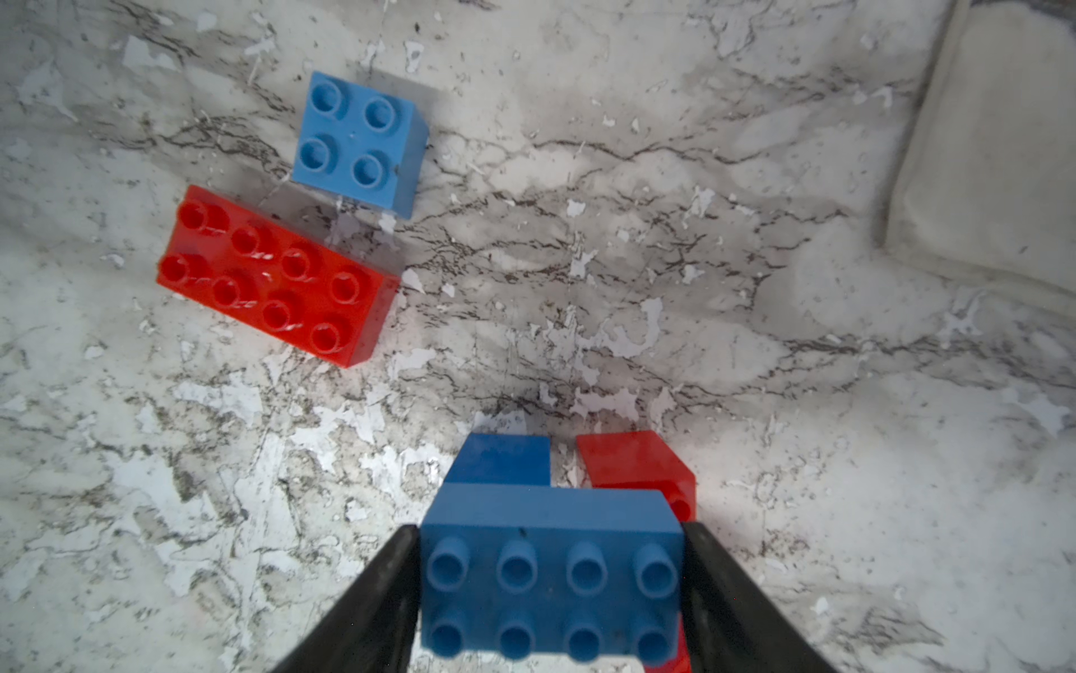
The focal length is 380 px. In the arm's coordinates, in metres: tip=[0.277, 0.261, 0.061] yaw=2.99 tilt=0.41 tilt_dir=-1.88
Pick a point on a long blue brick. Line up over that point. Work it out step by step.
Long blue brick: pixel (499, 459)
Spot straight below the gripper: (543, 549)
Error right in the image ≈ -0.012 m
Error up in the image ≈ 0.011 m
Image right, in the arm's axes = (cos(yaw), sin(yaw)) = (cos(2.99), sin(2.99)) = (-0.989, 0.151)
Image up, in the arm's axes = (-sin(yaw), cos(yaw)) = (-0.151, -0.989)
Move = error right * image right + error up * image up = -0.012 * (-0.989, 0.151) + 0.011 * (-0.151, -0.989) = (0.010, -0.013) m
Goal = tip + move = (0.277, 0.261) + (0.010, -0.013) = (0.287, 0.248) m
Length of the move = sqrt(0.010^2 + (-0.013)^2) = 0.016 m
Lined up before the move (within 0.02 m)? 0.016 < 0.02, so yes
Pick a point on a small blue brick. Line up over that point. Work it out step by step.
Small blue brick: pixel (364, 134)
Spot straight below the gripper: (543, 549)
Error right in the image ≈ -0.054 m
Error up in the image ≈ 0.107 m
Image right, in the arm's axes = (cos(yaw), sin(yaw)) = (cos(2.99), sin(2.99)) = (-0.989, 0.151)
Image up, in the arm's axes = (-sin(yaw), cos(yaw)) = (-0.151, -0.989)
Move = error right * image right + error up * image up = -0.054 * (-0.989, 0.151) + 0.107 * (-0.151, -0.989) = (0.037, -0.114) m
Goal = tip + move = (0.277, 0.261) + (0.037, -0.114) = (0.314, 0.147) m
Length of the move = sqrt(0.037^2 + (-0.114)^2) = 0.120 m
Lined up before the move (within 0.02 m)? 0.120 >= 0.02, so no
